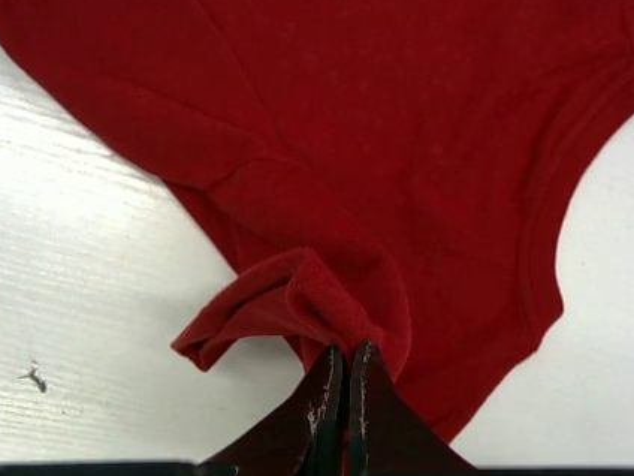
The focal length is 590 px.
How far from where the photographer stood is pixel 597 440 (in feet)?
1.08

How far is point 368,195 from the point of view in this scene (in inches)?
12.26

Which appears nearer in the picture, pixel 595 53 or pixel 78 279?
pixel 78 279

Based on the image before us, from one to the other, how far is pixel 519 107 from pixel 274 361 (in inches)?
7.66

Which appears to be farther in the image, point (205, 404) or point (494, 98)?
point (494, 98)

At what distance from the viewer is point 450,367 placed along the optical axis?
31.3cm

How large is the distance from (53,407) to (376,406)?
8.99 inches

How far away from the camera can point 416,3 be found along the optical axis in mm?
323

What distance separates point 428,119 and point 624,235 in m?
0.14

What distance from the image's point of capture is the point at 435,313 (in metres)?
0.31

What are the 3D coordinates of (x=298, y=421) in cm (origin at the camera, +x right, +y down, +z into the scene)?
(-0.3, 3.0, 9.4)

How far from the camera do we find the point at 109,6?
0.29 m

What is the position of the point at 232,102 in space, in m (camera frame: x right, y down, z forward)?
(-0.041, -0.066, 0.301)

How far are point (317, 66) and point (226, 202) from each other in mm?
88

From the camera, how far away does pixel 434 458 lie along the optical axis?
0.08 m

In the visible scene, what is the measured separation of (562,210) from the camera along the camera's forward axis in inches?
13.03

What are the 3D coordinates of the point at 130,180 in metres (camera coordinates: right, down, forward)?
(-0.088, -0.027, 0.293)

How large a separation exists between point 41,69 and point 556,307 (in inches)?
11.39

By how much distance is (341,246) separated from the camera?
0.958 ft

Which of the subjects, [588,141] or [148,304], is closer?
[148,304]

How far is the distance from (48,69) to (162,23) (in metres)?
0.06
